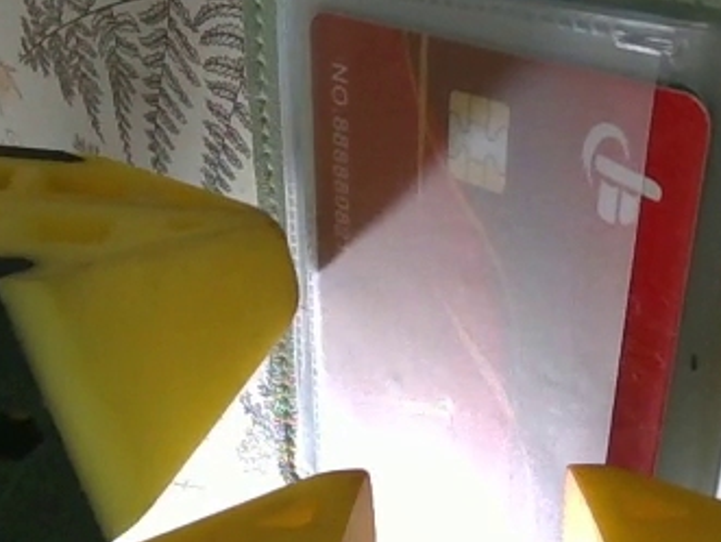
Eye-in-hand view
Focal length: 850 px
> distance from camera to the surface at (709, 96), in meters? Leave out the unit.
0.076
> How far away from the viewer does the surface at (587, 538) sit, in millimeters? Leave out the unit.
80
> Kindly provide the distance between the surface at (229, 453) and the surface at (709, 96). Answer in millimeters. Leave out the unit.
154
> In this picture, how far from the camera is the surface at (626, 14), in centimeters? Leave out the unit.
8.0
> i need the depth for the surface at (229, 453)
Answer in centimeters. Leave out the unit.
20.4
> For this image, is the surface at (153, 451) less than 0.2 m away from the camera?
yes
